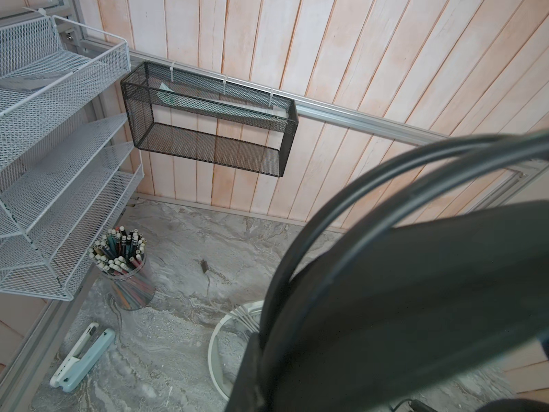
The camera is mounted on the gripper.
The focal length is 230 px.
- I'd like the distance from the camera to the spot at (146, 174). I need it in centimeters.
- 71.2 centimetres
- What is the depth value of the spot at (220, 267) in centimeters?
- 63.6 centimetres
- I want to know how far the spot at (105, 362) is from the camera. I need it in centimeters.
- 43.9 centimetres
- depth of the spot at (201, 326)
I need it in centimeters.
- 52.5 centimetres
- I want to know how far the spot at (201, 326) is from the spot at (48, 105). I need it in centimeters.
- 46.4 centimetres
